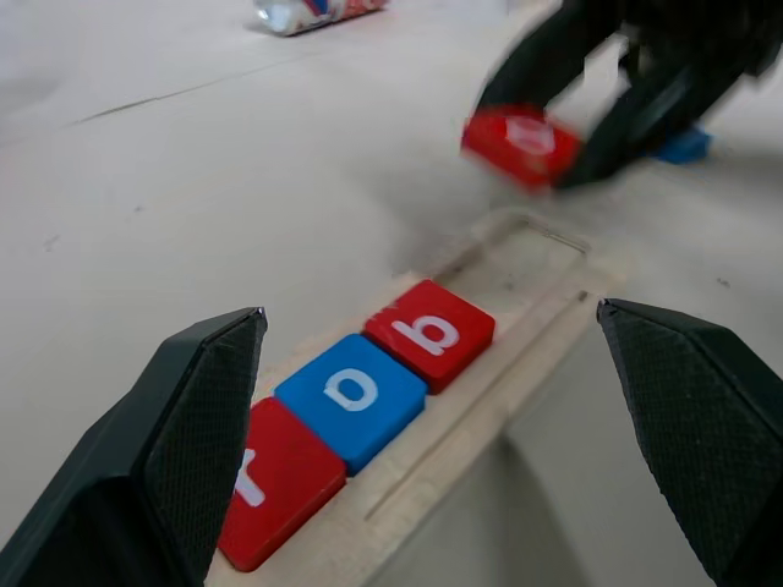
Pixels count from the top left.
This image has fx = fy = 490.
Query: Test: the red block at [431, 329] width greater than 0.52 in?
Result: yes
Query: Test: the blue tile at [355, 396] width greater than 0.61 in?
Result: yes
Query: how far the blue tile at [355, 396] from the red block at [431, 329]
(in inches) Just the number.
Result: 1.3
